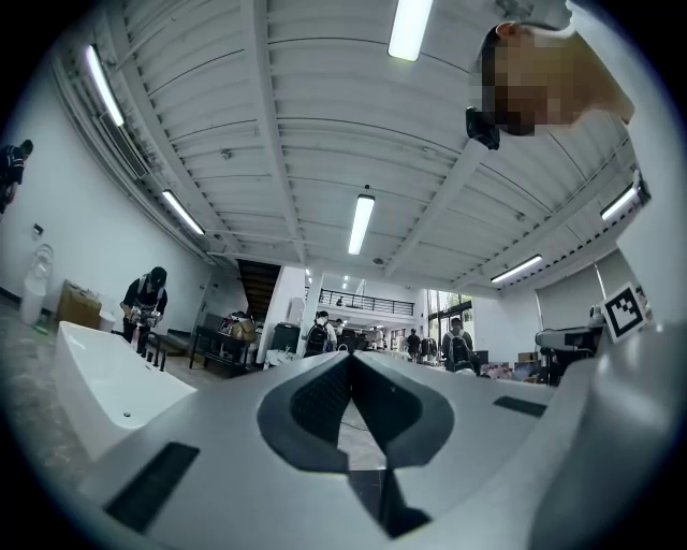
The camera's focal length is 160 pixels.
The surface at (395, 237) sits 2.59 m from the camera.
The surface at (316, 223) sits 2.54 m from the camera.
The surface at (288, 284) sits 3.97 m from the camera.
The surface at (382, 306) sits 5.32 m from the camera.
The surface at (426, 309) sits 4.98 m from the camera.
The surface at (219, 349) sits 2.66 m from the camera.
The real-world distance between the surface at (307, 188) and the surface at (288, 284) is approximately 2.65 m.
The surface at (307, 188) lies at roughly 1.92 m from the camera.
